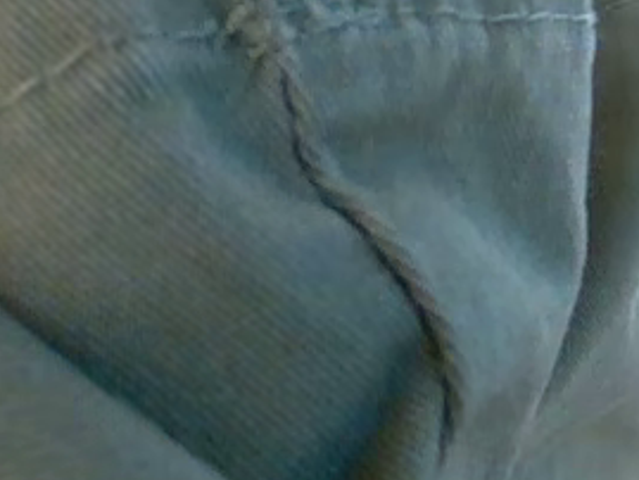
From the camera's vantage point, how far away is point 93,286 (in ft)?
0.278

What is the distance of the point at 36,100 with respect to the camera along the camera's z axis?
0.277ft

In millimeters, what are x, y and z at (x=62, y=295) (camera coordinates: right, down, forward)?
(-28, 6, 85)

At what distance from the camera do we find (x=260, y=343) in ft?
0.286

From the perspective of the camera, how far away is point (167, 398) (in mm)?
86

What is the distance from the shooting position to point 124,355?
8.5 cm

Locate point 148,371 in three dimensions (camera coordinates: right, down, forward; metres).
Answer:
(-0.019, 0.015, 0.085)

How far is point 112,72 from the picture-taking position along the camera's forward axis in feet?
0.277

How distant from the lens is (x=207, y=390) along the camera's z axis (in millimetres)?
86

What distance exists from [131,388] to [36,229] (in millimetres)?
21

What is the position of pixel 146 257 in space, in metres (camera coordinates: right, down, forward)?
(-0.019, 0.002, 0.085)

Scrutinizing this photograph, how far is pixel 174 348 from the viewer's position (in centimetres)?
8.6

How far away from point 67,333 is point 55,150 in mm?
20

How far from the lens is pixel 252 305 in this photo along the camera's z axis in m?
0.087
